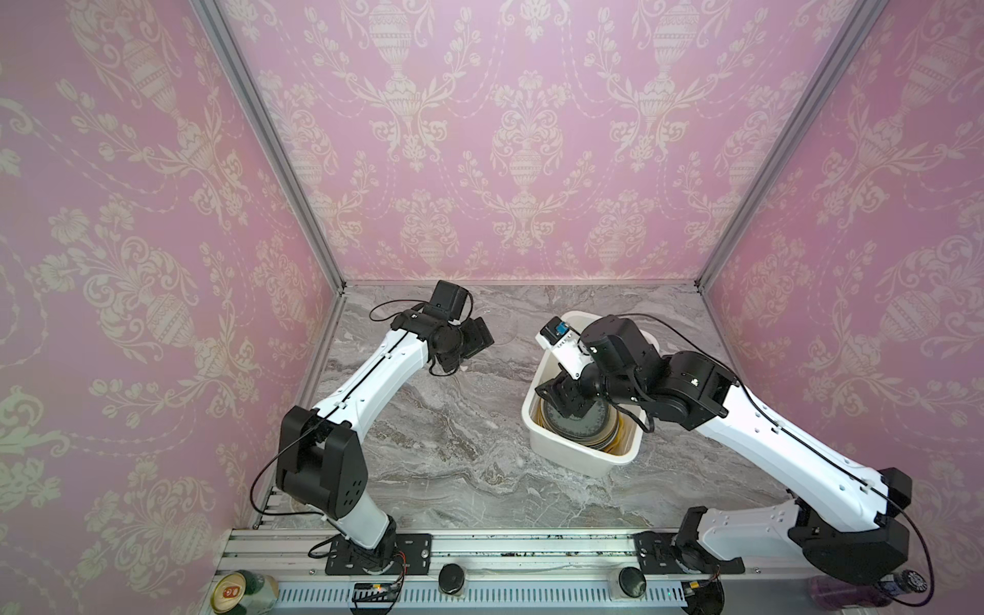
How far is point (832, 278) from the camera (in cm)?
79.7
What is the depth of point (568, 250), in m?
1.174
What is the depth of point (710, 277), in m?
1.229
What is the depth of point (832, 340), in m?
0.792
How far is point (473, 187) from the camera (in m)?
1.011
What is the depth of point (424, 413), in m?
0.952
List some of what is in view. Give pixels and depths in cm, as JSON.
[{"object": "aluminium base rail", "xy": [598, 563], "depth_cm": 75.0}]
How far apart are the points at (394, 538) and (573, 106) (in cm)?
95.6
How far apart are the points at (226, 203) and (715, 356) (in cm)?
124.2
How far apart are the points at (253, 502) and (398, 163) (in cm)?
80.0
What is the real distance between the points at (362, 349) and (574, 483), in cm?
66.6
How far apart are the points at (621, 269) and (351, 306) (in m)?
0.870
